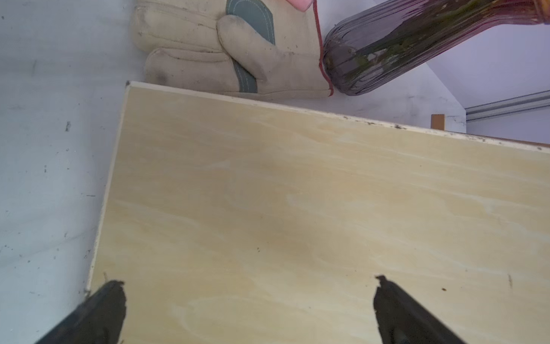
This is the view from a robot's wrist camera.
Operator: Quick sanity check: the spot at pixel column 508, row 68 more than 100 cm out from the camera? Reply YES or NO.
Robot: NO
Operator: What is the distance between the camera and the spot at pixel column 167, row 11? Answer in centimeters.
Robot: roughly 21.0 cm
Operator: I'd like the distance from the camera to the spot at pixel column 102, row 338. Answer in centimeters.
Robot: roughly 8.0 cm
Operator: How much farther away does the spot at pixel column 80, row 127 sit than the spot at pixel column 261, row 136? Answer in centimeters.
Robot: roughly 4.8 cm
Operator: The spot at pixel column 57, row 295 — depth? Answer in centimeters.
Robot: roughly 16.9 cm
